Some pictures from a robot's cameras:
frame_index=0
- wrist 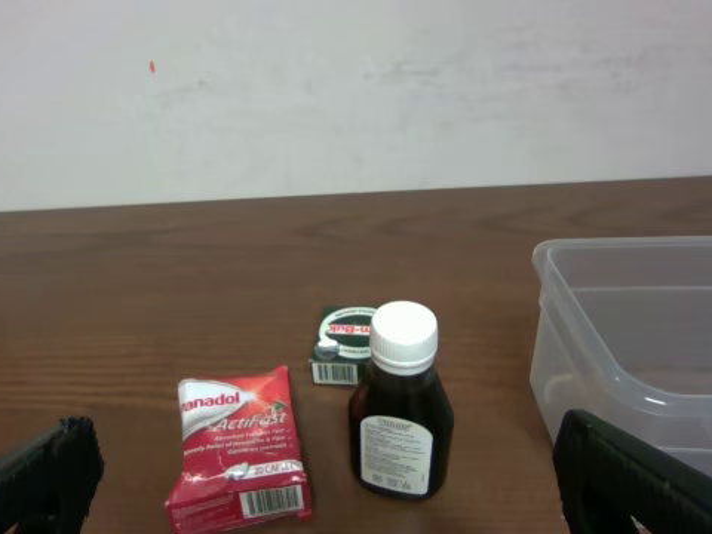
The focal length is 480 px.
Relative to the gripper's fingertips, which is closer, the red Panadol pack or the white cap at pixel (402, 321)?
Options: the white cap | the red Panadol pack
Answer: the white cap
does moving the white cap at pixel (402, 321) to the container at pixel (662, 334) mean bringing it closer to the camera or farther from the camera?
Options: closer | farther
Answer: farther
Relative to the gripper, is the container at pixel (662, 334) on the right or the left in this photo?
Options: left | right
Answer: right
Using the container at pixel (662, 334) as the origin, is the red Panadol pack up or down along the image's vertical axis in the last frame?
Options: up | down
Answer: down
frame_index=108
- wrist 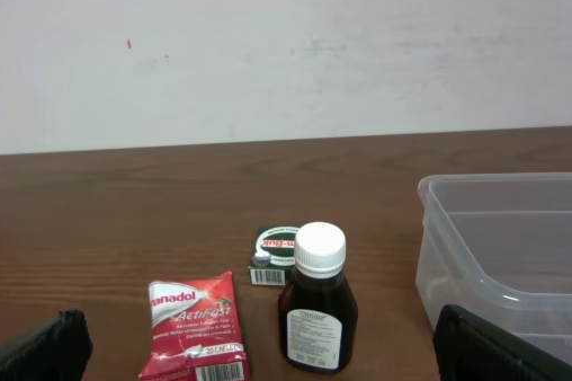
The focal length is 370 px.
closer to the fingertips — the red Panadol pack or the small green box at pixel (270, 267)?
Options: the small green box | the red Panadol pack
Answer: the red Panadol pack
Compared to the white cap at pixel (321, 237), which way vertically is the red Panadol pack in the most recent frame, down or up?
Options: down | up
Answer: down
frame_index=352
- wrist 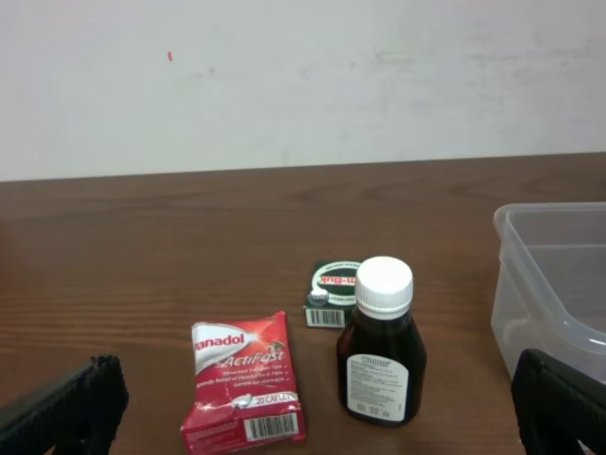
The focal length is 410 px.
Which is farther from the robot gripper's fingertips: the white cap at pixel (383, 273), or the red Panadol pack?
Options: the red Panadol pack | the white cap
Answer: the red Panadol pack
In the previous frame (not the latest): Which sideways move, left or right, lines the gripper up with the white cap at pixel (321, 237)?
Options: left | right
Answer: right
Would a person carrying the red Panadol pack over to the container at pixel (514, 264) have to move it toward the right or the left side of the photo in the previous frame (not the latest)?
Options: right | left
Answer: right
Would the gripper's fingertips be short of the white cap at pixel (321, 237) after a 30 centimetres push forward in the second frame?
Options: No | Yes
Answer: No
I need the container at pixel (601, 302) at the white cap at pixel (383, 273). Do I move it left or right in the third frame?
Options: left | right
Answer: left
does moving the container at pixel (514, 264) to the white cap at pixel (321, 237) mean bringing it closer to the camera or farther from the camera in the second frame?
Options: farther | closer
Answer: closer
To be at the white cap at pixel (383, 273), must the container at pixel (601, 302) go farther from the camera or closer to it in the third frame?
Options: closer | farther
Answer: closer
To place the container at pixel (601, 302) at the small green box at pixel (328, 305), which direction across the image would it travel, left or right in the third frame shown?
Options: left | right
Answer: left
